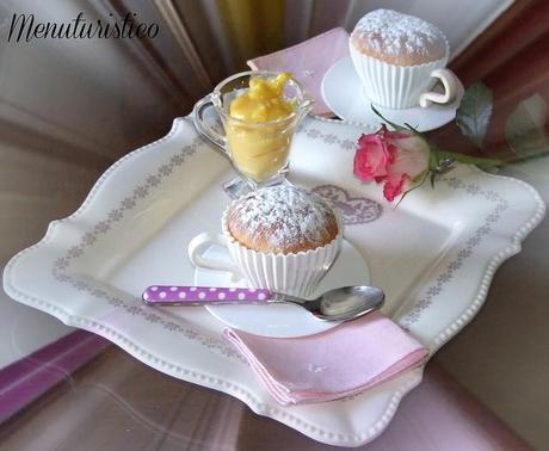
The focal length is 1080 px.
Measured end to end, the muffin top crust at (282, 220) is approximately 6.7 cm.
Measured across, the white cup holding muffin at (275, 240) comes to 6.5 cm.
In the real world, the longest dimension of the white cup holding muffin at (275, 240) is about 9.4 cm.
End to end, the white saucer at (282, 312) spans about 10.0 cm.
